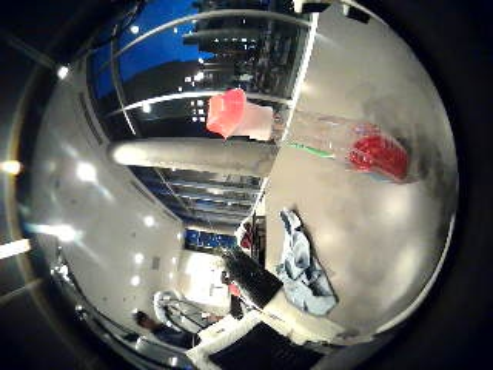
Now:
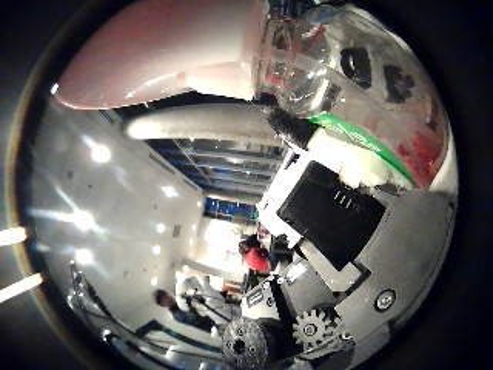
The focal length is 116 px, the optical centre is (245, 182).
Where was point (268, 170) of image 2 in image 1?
[248, 200]
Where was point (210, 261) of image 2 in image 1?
[192, 296]
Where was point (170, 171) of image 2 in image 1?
[150, 200]
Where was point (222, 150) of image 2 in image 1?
[203, 181]
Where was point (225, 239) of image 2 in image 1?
[207, 273]
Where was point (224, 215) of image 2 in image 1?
[205, 247]
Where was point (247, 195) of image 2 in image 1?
[227, 225]
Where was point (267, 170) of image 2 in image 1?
[247, 200]
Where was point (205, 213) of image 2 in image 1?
[186, 246]
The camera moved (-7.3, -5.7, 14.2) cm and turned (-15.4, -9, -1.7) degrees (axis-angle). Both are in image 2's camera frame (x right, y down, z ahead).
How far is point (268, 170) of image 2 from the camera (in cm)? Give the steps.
Match in image 1: (248, 200)
Lens distortion: small
Corrected for the turn = (248, 200) rotated by (15.4, 9, 1.7) degrees = (266, 169)
Disparity in x = 266 − 268 = -2 px, too small to triangulate
Estimated depth ≈ 422.7 cm
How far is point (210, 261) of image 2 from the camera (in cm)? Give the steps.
Match in image 1: (192, 296)
Lens distortion: too large to triangulate
Estimated depth ≈ 579.8 cm
